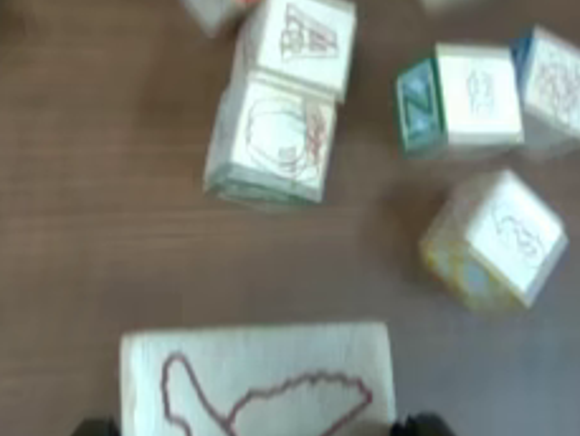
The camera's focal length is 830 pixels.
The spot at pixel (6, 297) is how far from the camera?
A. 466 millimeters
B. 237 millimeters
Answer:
B. 237 millimeters
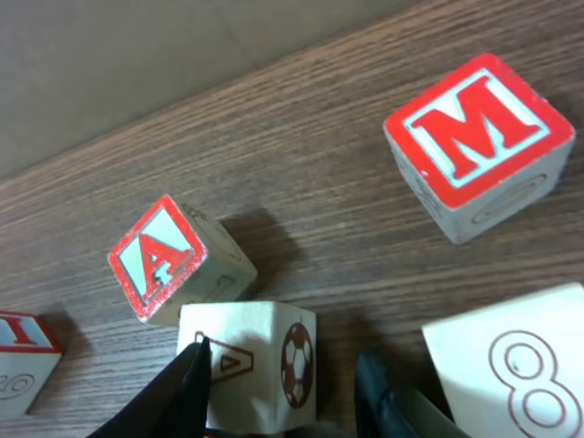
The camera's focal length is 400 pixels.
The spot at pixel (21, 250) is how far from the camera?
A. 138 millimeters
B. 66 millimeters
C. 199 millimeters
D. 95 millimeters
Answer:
C. 199 millimeters
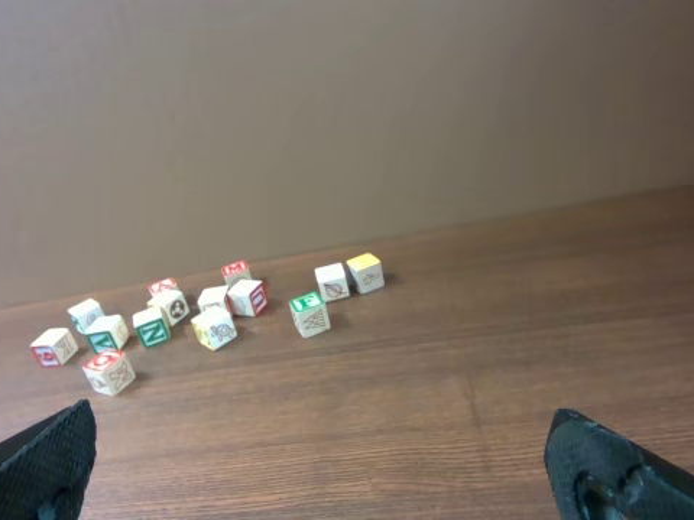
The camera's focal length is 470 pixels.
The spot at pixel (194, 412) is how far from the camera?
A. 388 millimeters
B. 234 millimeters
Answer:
A. 388 millimeters
